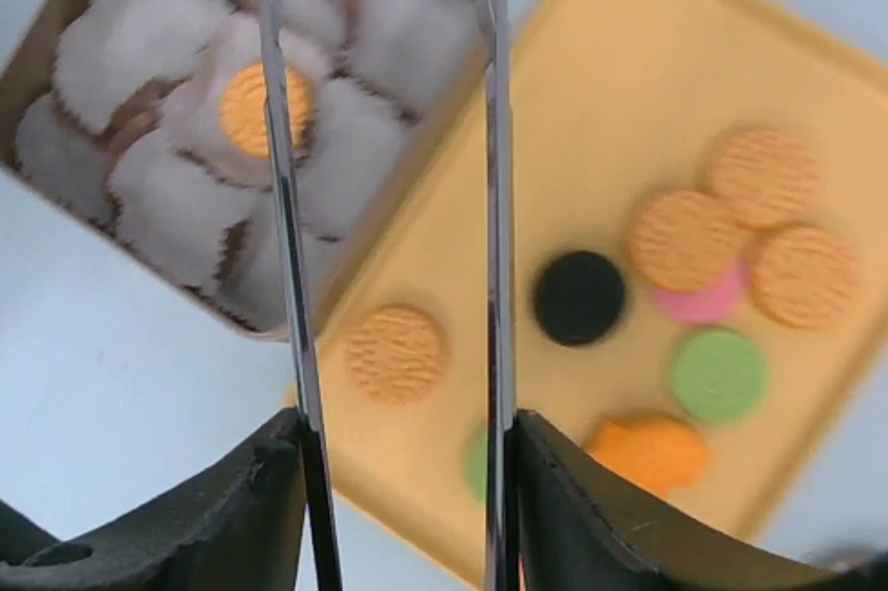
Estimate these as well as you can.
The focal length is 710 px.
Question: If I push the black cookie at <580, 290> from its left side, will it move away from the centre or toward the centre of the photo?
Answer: away from the centre

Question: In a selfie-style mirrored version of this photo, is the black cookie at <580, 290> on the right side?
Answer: no

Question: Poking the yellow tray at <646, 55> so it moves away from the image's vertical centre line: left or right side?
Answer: left

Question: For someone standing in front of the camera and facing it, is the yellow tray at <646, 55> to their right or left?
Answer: left

